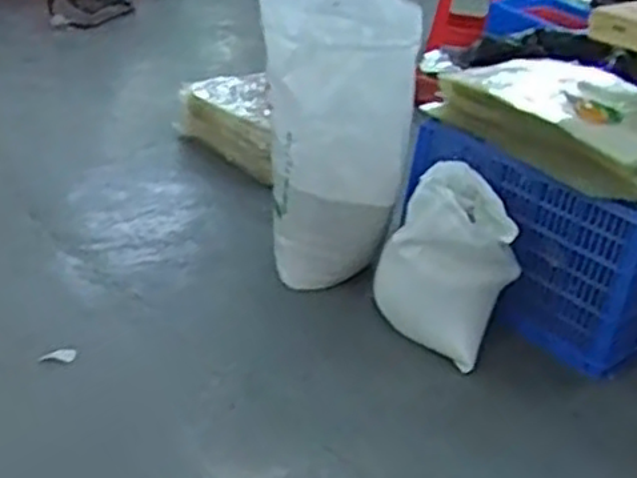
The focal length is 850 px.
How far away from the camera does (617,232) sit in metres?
1.70

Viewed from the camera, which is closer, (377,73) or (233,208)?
(377,73)

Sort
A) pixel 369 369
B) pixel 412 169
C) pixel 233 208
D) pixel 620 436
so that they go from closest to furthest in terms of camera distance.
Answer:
pixel 620 436 → pixel 369 369 → pixel 412 169 → pixel 233 208

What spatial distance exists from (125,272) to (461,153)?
839 mm

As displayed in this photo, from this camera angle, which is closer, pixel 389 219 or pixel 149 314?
pixel 149 314

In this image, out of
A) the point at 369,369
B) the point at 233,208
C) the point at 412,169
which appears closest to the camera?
the point at 369,369

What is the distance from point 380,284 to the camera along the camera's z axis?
76.71 inches

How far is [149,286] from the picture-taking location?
1.91m

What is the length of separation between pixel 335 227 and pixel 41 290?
27.73 inches

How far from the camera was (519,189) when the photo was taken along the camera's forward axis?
1841 mm

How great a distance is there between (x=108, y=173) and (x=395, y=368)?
3.420 ft

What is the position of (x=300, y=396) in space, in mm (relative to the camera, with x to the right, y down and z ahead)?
(-38, 332, 1794)

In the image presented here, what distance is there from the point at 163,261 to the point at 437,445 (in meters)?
0.78

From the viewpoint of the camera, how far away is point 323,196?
1.92m

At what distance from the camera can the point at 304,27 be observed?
1719 mm

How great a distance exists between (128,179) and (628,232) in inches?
53.96

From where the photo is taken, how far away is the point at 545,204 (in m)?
1.80

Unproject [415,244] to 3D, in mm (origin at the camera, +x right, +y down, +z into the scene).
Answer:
(206, 11, 1819)

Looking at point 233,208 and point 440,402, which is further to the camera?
point 233,208

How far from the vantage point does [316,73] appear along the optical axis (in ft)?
5.81

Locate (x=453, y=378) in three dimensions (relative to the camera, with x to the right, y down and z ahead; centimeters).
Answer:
(28.6, 29.6, 181.1)

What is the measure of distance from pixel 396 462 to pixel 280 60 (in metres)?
0.84

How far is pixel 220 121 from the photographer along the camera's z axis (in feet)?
8.24
